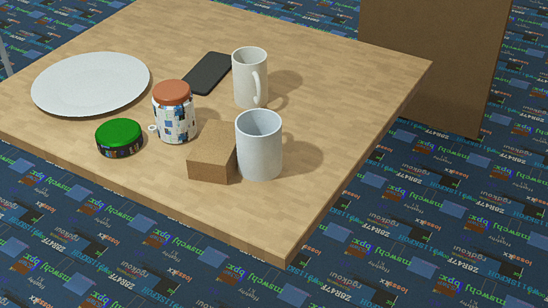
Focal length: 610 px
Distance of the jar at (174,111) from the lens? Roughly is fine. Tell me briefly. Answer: Roughly 43 inches.
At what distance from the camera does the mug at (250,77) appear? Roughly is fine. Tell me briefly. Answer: Somewhere near 47 inches.
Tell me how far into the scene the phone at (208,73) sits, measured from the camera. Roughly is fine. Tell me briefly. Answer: The phone at (208,73) sits about 52 inches away.
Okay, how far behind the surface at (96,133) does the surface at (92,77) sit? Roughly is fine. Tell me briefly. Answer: The surface at (92,77) sits 8 inches further back.
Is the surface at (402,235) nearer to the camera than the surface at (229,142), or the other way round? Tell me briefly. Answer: The surface at (229,142), by the look of it.
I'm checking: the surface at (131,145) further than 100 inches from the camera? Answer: no
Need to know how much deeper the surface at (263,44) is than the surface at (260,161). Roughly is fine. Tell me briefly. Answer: Around 15 inches deeper.
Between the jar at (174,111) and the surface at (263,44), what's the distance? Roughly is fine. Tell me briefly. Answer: About 16 inches apart.
